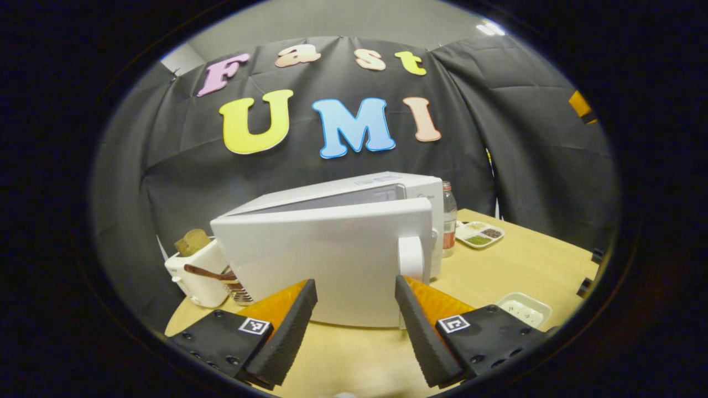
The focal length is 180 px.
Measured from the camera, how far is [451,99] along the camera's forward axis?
83.9 centimetres

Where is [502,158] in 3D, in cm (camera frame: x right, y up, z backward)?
(90.7, 30.0, -76.5)

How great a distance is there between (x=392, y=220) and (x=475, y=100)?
1.267 meters

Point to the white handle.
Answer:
(411,258)

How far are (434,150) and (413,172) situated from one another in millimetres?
209

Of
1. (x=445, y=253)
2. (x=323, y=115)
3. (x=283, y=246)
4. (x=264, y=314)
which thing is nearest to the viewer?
(x=264, y=314)

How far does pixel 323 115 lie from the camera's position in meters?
0.694

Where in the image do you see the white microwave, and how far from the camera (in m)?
(409, 190), 0.282 m

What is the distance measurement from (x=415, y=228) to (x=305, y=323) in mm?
141

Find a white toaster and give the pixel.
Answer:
[208,289]

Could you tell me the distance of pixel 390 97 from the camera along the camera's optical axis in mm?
778

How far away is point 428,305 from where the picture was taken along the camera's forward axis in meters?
0.088

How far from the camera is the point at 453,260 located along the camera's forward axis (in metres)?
0.429

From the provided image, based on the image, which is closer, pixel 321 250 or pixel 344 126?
pixel 321 250

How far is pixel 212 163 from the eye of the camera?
54.7 cm

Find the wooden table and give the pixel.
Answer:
[514,265]

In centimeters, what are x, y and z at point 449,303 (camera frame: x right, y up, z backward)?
(6.3, -7.6, -8.5)

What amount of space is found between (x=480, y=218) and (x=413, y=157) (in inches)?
18.32

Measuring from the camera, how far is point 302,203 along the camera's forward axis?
0.915 feet

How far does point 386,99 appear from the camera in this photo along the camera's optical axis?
0.773 metres

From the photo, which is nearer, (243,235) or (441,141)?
(243,235)
